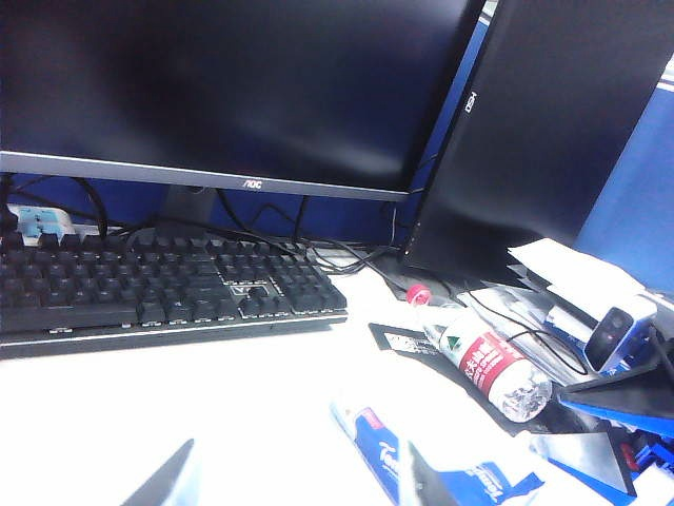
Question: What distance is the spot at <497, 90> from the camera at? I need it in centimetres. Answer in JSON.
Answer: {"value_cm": 67.4}

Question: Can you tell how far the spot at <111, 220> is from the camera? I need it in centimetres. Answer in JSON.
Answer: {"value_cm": 60.5}

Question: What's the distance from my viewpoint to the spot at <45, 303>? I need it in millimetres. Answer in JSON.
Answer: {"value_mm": 394}

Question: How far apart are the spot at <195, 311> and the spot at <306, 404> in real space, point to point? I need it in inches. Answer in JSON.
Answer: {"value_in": 5.4}

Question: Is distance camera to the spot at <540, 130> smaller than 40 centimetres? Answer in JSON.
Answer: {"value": false}

